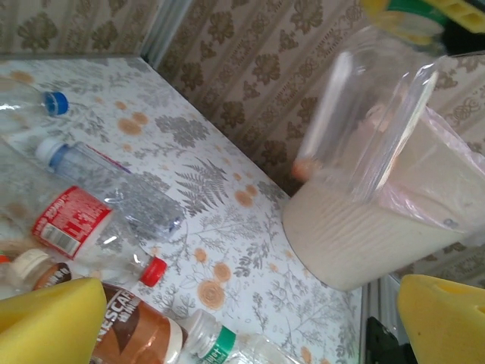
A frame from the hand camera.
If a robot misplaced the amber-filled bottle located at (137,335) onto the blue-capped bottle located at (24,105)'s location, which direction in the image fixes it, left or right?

right

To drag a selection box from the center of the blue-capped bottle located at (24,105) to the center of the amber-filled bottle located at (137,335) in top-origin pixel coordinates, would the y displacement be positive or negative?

positive

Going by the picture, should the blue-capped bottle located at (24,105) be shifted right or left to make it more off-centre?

left

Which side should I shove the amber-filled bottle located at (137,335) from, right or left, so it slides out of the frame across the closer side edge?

right

